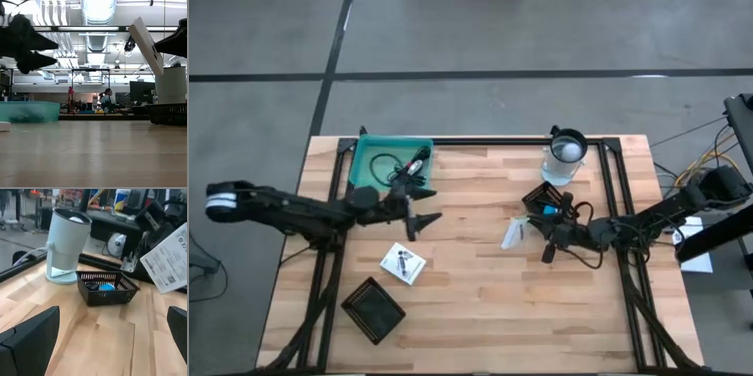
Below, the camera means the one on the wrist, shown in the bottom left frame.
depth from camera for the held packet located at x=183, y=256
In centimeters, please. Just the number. 25.7
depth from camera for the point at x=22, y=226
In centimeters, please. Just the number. 380.0
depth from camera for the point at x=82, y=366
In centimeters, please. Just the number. 28.1
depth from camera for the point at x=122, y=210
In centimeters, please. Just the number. 113.8
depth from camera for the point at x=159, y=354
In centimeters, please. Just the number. 33.6
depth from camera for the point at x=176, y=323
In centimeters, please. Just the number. 9.4
